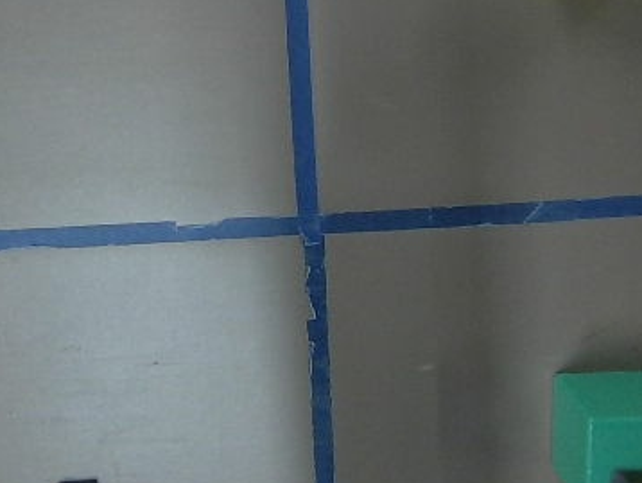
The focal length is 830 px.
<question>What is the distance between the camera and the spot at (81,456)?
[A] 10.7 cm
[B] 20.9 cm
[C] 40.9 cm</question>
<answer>C</answer>
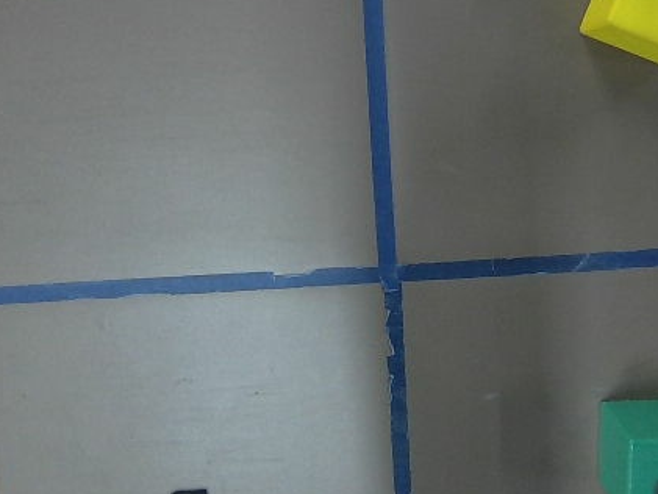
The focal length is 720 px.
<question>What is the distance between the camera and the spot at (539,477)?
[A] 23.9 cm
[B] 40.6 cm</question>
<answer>B</answer>
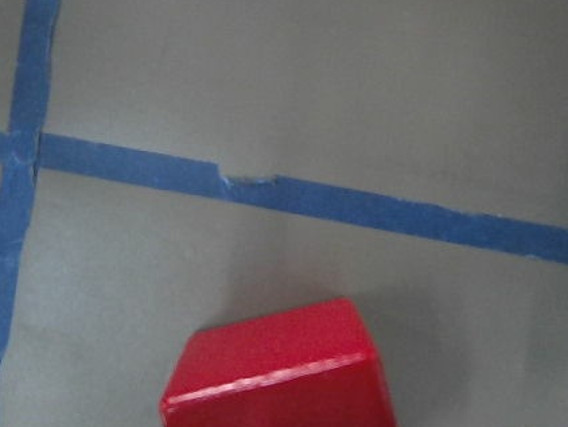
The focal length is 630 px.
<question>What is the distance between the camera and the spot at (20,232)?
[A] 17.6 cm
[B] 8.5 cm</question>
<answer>A</answer>
